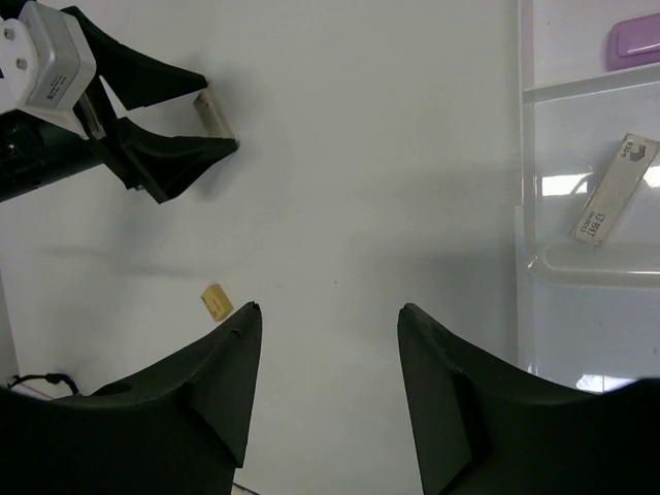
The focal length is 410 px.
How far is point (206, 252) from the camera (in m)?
0.420
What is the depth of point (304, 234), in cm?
34.5
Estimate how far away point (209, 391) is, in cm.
8.4
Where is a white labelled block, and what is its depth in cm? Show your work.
Pixel: (615, 191)
Opposite edges: (600, 180), (632, 198)
Size in the image = √((632 − 600)² + (198 − 180)²) = 37 px
Physical size ≈ 1.6 cm
Distance from the camera = focal length × physical size / size in the image = 410 × 1.6 / 37 = 17.7 cm
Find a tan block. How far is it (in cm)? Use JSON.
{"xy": [216, 300], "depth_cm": 40.5}
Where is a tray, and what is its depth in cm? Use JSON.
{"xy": [524, 205], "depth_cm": 24.5}
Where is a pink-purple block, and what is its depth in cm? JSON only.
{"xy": [634, 41], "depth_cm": 19.3}
